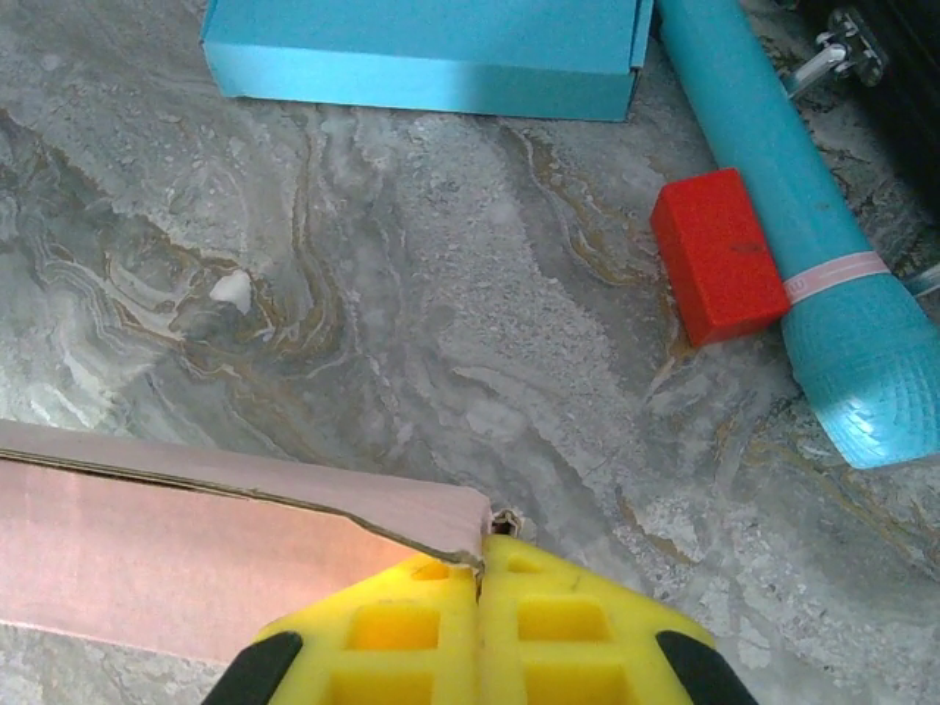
Input: The red block width?
(A) 13 mm
(B) 37 mm
(C) 8 mm
(D) 22 mm
Output: (B) 37 mm
Input: Tell me the actual length of the red block.
(A) 128 mm
(B) 30 mm
(C) 62 mm
(D) 265 mm
Output: (C) 62 mm
Input: Can you tell how far the teal tube at pixel x=862, y=345 is from the camera?
(A) 90 mm
(B) 186 mm
Output: (B) 186 mm
Input: Can you estimate how far the red block at pixel x=729, y=293 is from the blue box at pixel x=563, y=59?
(A) 65 mm
(B) 35 mm
(C) 119 mm
(D) 219 mm
Output: (C) 119 mm
Input: Say the depth of the red block.
(A) 207 mm
(B) 298 mm
Output: (A) 207 mm
Input: The blue box — depth?
(A) 1944 mm
(B) 966 mm
(C) 238 mm
(D) 480 mm
Output: (C) 238 mm
